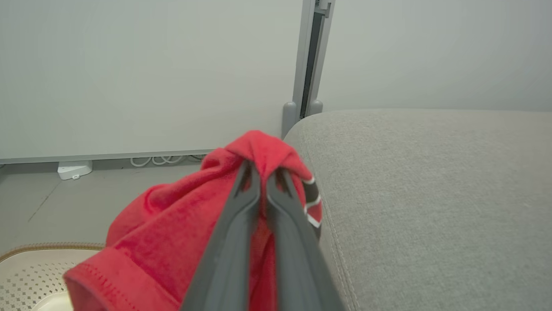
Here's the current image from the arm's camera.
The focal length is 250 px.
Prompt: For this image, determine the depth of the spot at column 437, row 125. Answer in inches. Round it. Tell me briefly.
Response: Close to 16 inches.

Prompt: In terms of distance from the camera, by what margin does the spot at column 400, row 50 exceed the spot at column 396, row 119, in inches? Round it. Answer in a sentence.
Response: Depth difference is 10 inches.

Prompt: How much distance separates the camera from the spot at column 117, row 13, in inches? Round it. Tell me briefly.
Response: Approximately 20 inches.

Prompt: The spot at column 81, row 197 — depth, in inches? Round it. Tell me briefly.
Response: About 27 inches from the camera.

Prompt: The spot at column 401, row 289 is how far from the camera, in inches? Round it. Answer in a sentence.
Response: The depth is 8 inches.

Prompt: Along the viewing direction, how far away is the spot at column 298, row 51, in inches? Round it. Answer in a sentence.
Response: The camera is 25 inches from the spot at column 298, row 51.

